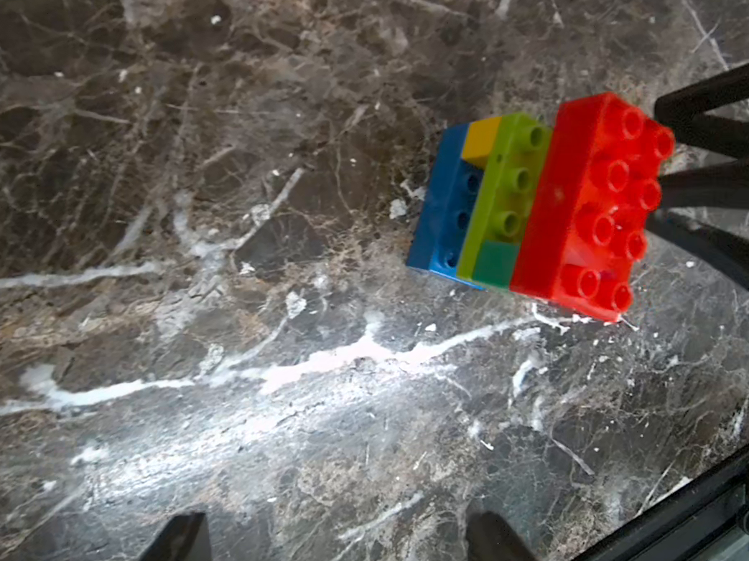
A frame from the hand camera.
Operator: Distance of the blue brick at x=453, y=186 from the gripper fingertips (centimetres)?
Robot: 15.0 cm
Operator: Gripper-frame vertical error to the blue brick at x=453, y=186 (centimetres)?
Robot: up: 2.1 cm
